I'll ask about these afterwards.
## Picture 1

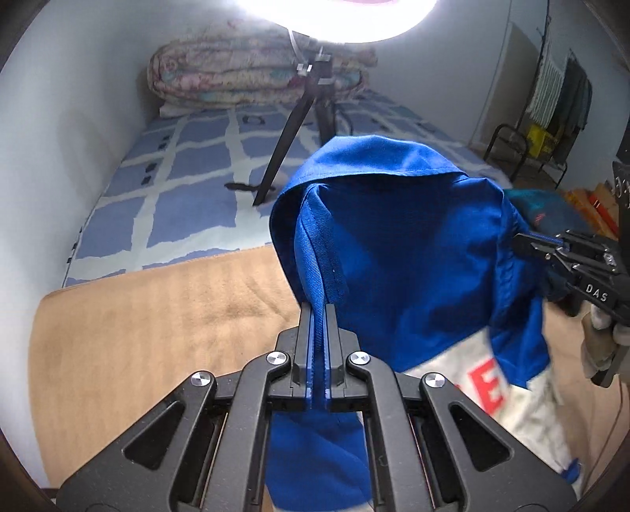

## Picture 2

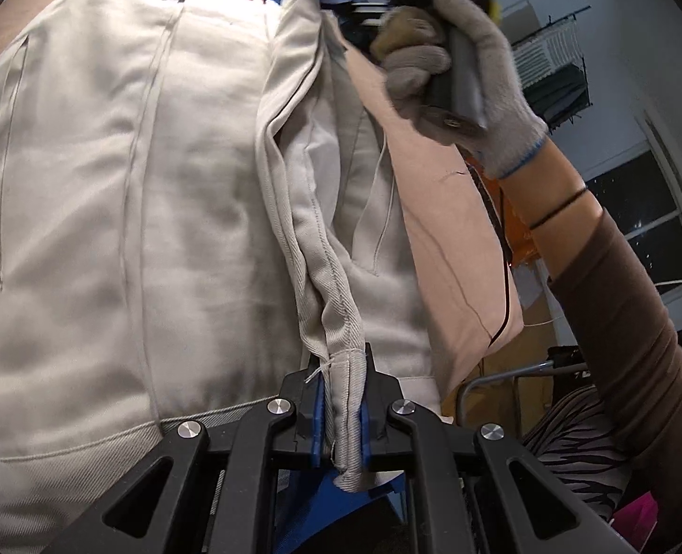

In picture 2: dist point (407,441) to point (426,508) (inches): 1.0
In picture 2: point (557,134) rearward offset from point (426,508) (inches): 85.5
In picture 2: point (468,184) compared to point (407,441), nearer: point (407,441)
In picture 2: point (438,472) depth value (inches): 2.0
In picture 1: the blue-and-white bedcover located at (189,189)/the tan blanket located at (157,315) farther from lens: blue-and-white bedcover
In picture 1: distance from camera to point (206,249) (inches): 8.9
